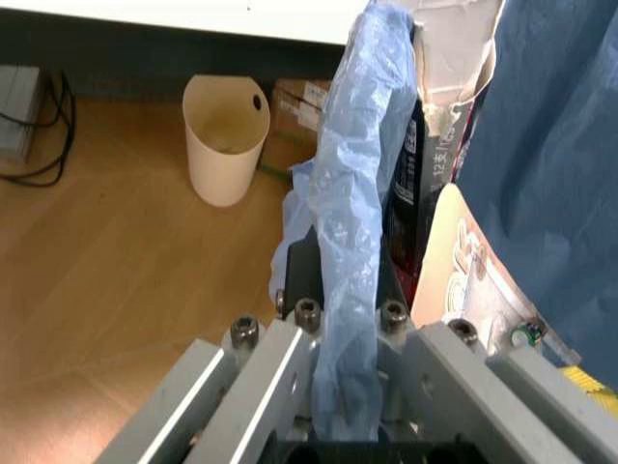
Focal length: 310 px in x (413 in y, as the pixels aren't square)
Give me the range from the camera to pixel (251,38). Report lengths in centimeters. Return JSON. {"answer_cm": 20.1}
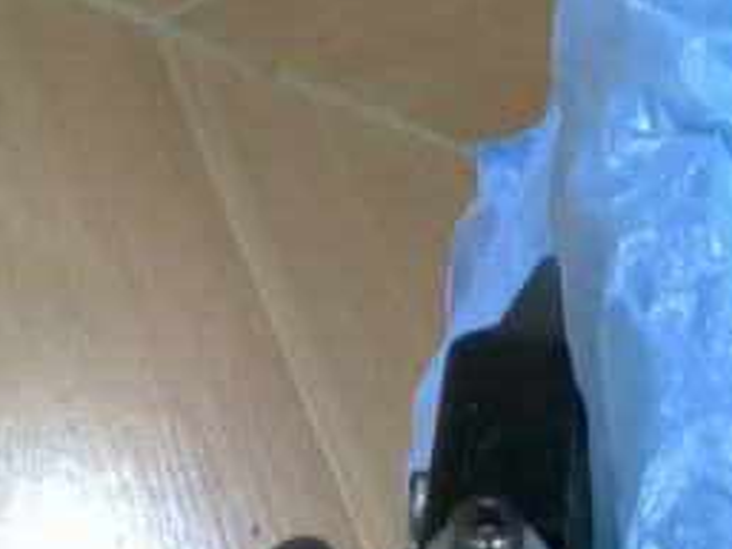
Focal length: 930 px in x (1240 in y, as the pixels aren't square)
Give me the range from the camera to pixel (32,115). Report lengths in centimeters. Return JSON. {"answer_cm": 34.5}
